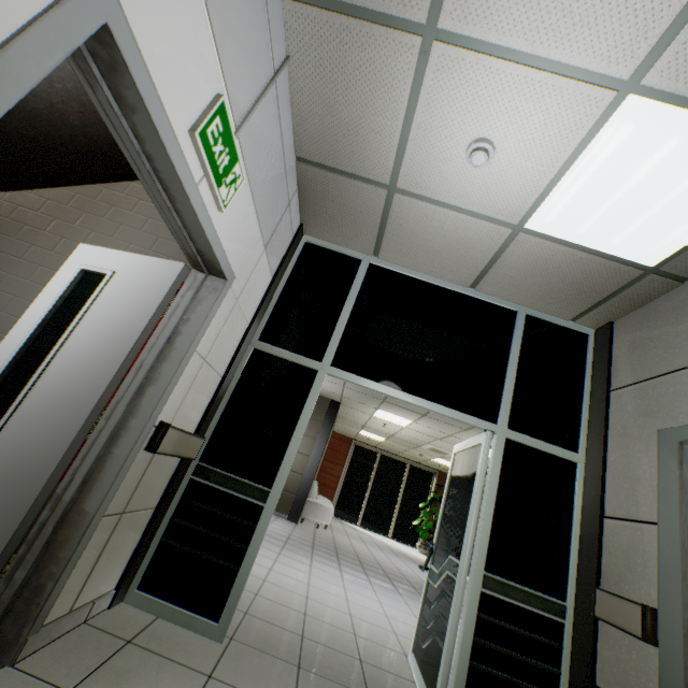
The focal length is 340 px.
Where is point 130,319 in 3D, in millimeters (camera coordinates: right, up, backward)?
(-1296, 147, -2090)

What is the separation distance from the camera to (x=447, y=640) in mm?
2357

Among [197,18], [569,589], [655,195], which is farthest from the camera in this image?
[569,589]

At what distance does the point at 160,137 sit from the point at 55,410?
1.57 meters

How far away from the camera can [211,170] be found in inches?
65.5

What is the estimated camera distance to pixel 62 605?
175 centimetres

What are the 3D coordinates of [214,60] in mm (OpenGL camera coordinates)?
(-558, 1220, -1481)

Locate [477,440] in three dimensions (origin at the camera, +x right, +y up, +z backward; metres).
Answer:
(1.19, -0.85, -3.05)

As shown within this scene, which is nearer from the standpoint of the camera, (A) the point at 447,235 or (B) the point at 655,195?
(B) the point at 655,195

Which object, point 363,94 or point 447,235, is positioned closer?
point 363,94

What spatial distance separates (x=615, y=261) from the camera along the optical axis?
2.57 m

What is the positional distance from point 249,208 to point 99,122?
6.35ft

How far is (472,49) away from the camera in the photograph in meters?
1.74

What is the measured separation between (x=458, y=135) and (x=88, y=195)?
11.5 feet

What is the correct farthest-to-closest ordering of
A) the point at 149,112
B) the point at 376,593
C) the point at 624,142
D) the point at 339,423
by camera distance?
the point at 339,423
the point at 376,593
the point at 624,142
the point at 149,112

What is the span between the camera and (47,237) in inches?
127

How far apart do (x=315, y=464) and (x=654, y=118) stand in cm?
896

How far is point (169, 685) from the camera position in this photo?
5.71ft

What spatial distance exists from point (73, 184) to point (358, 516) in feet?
48.1

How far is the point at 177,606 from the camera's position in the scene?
2346 mm

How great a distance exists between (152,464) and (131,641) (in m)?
0.96

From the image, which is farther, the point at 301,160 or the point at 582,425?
the point at 582,425

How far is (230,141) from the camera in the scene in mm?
1737
